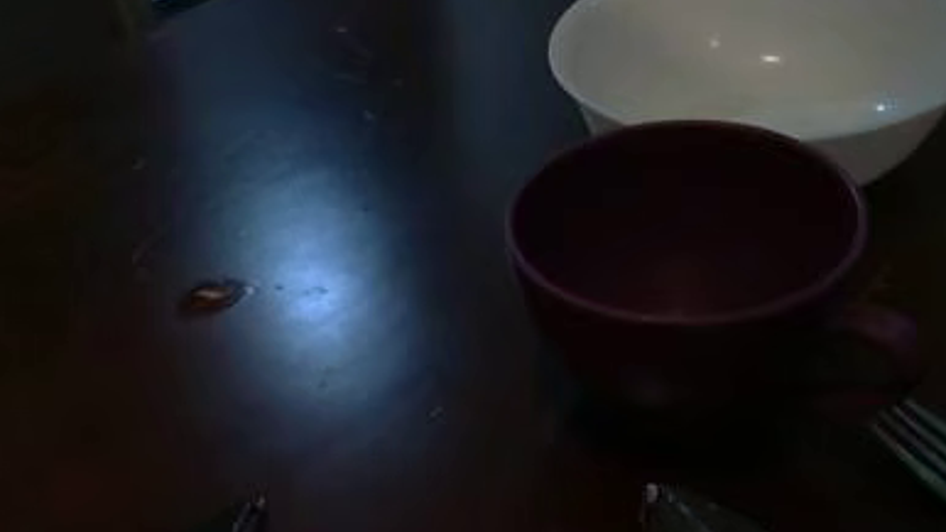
what depth is the purple cup at
Use a full sentence.
Answer: The purple cup sits 0.323 m from the camera.
Judging by the image, how wide do you think the purple cup is? Use a full sentence.
Answer: To fit around the purple cup, the fingers should spread 0.087 m.
